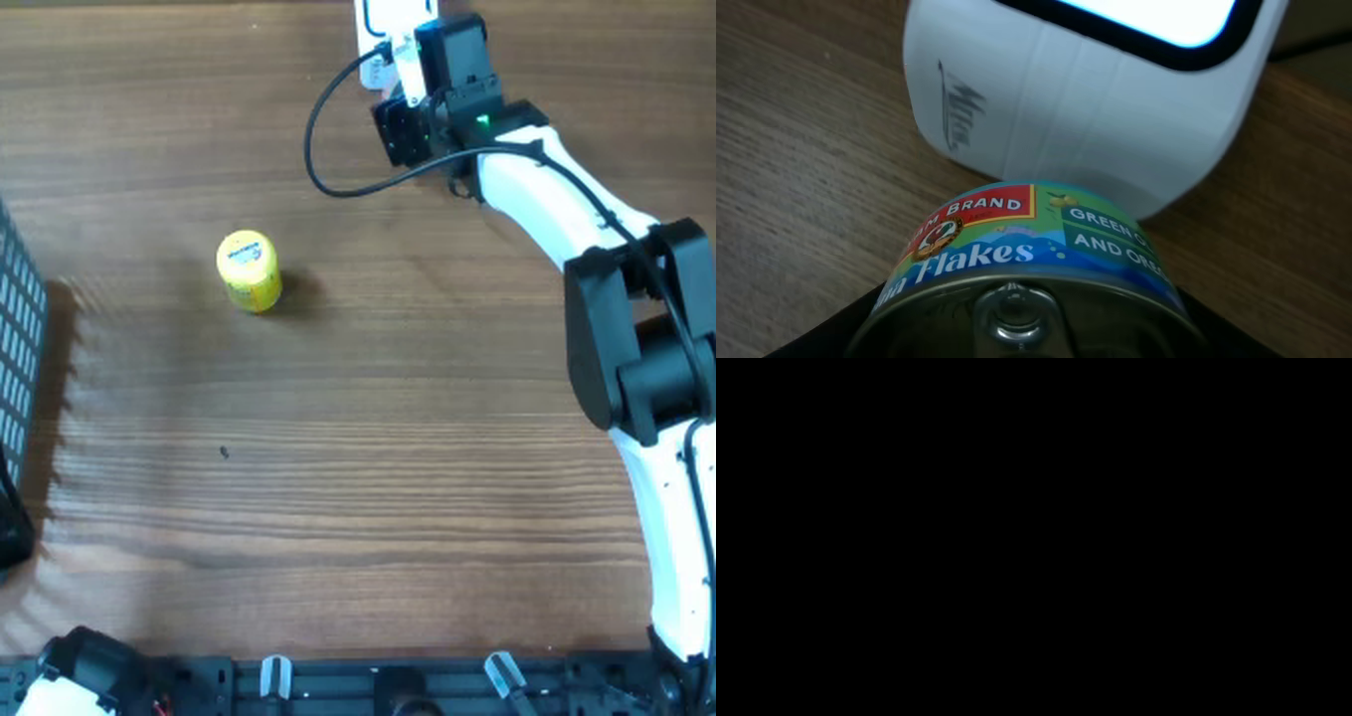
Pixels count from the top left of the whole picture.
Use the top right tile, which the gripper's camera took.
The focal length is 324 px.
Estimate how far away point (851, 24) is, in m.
0.15
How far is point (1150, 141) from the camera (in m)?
0.08
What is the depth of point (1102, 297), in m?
0.06
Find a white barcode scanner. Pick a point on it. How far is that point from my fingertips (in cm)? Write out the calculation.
Where the fingertips would meet: pixel (1030, 296), depth: about 9.5 cm
White barcode scanner: pixel (1084, 91), depth: about 7.8 cm
Forward = object depth - fingertip depth = 7.8 - 9.5 = -1.7 cm
Right of the fingertips: about 1.3 cm
Down from the fingertips: about -5.6 cm
Distance = sqrt(forward^2 + right^2 + down^2) = sqrt((-1.7)^2 + 1.3^2 + (-5.6)^2) = 6.0 cm
